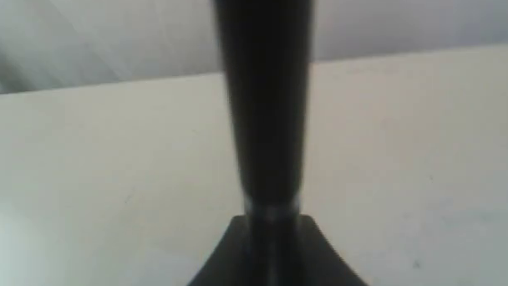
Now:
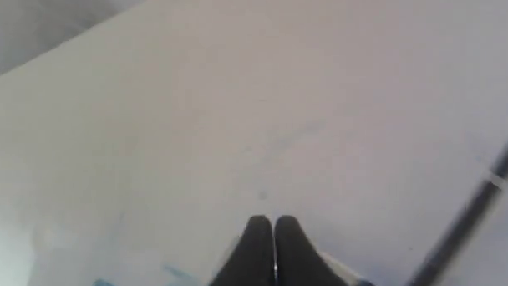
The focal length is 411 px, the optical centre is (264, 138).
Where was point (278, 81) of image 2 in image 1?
[458, 174]
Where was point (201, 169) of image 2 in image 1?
[356, 229]
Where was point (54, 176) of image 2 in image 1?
[186, 189]
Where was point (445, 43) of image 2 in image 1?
out of view
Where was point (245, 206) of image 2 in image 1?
[404, 280]
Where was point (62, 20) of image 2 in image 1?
[212, 58]
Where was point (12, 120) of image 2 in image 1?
[150, 127]
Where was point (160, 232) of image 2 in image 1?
hidden
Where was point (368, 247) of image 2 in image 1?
out of view
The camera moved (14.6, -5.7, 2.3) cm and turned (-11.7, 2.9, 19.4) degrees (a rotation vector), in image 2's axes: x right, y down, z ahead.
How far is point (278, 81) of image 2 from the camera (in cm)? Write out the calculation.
Match in image 1: (458, 174)
Lens distortion: small
Corrected for the turn = (458, 174) rotated by (11.7, -2.9, -19.4) degrees = (424, 28)
Shift in x = 424 - 278 = 146 px
Pixels from centre = 424 - 264 = 160 px
Depth = (focal length × move right - pixels from centre × move ahead) / shift = (411 × 14.6 - 160 × 2.3) / 146 = (6000.6 - 368) / 146 = 5632.6 / 146 = 38.6 cm
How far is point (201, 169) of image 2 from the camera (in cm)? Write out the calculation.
Match in image 1: (356, 229)
Lens distortion: small
Corrected for the turn = (356, 229) rotated by (11.7, -2.9, -19.4) degrees = (344, 114)
Shift in x = 344 - 201 = 143 px
Pixels from centre = 344 - 264 = 80 px
Depth = (focal length × move right - pixels from centre × move ahead) / shift = (411 × 14.6 - 80 × 2.3) / 143 = (6000.6 - 184) / 143 = 5816.6 / 143 = 40.7 cm
